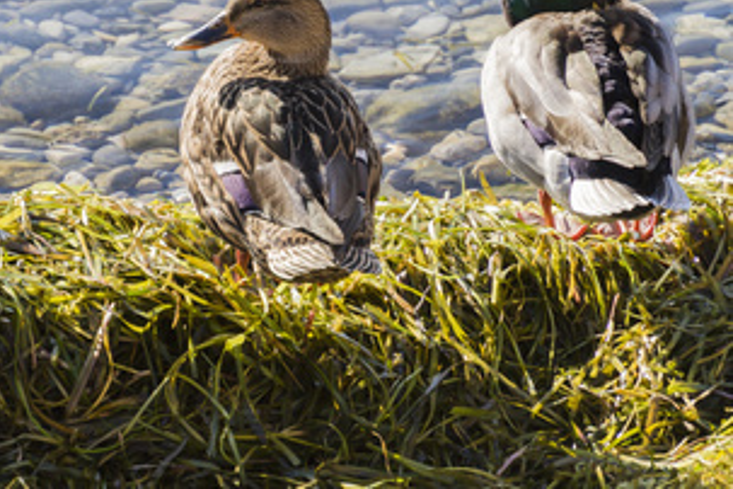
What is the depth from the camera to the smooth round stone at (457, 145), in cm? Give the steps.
Edge pixels: (431, 147), (487, 147)
Actual size across the view ~ 24.7 cm
Apparent size = 487 - 431 = 56 px
Focal length ~ 2790 px
Depth = focal length * actual size / apparent size = 2790 * 24.7 / 56 = 1230.6 cm
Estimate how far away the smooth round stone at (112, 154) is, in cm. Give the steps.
Edge pixels: (93, 163), (131, 152)
Actual size across the view ~ 17.3 cm
Apparent size = sqrt((131 - 93)**2 + (163 - 152)**2) = 40 px
Depth = focal length * actual size / apparent size = 2790 * 17.3 / 40 = 1206.7 cm
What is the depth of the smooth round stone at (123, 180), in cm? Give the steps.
Edge pixels: (96, 187), (144, 171)
Actual size across the view ~ 21.4 cm
Apparent size = sqrt((144 - 96)**2 + (187 - 171)**2) = 51 px
Depth = focal length * actual size / apparent size = 2790 * 21.4 / 51 = 1170.7 cm
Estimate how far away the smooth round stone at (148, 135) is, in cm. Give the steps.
Edge pixels: (118, 138), (178, 132)
Actual size across the view ~ 27.1 cm
Apparent size = sqrt((178 - 118)**2 + (138 - 132)**2) = 60 px
Depth = focal length * actual size / apparent size = 2790 * 27.1 / 60 = 1260.2 cm
